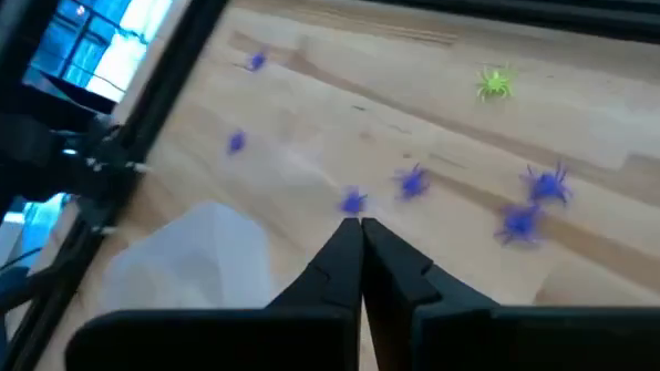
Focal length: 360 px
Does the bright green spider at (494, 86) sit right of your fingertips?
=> Yes.
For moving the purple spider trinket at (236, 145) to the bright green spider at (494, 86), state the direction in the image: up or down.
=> Up.
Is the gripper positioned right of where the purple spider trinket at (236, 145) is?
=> Yes.
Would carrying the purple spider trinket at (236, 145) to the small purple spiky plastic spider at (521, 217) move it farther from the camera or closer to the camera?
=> Closer.
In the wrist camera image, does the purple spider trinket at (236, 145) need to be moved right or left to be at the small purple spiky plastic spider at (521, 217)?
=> Right.
